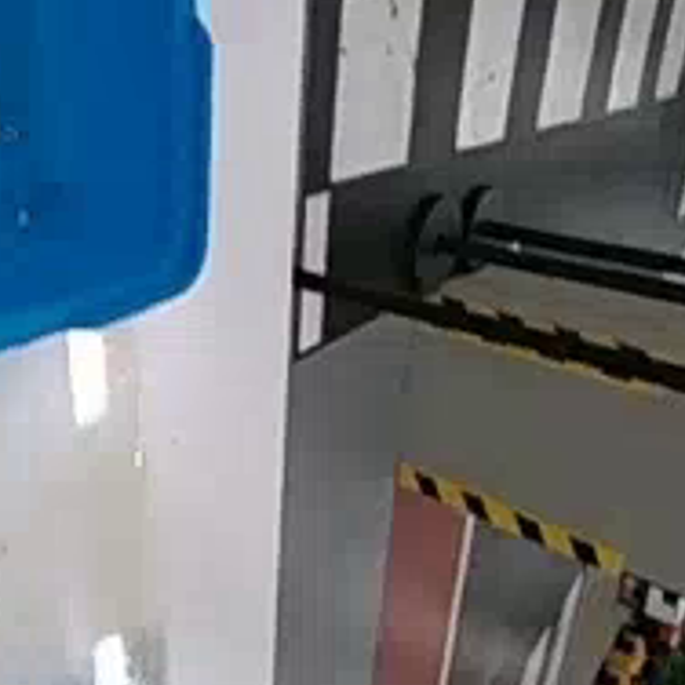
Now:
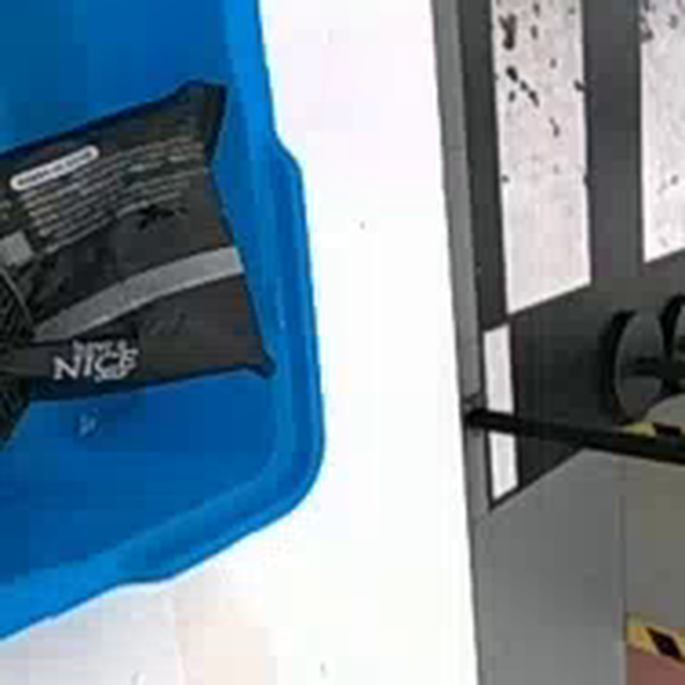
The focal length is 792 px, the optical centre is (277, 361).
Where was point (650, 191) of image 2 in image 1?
[469, 85]
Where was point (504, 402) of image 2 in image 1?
[318, 264]
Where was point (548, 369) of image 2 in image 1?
[361, 238]
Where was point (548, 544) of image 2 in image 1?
[341, 396]
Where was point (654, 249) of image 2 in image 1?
[465, 140]
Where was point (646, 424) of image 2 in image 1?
[437, 296]
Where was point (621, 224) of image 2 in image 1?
[440, 112]
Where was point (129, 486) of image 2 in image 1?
[63, 262]
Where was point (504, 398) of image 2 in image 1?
[318, 261]
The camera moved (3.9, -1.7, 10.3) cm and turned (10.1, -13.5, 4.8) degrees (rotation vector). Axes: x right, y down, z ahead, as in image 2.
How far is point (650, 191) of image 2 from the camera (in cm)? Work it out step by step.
In image 1: (469, 85)
Lens distortion: small
Without the rotation = (469, 85) rotated by (-10.1, 13.5, -4.8) degrees = (648, 195)
Shift in y = 195 − 191 = 4 px, too small to triangulate
Depth ≈ 230.0 cm
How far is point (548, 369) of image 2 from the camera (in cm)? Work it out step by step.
In image 1: (361, 238)
Lens distortion: small
Without the rotation = (361, 238) rotated by (-10.1, 13.5, -4.8) degrees = (551, 361)
Shift in y = 361 − 369 = -8 px, too small to triangulate
Depth ≈ 202.0 cm
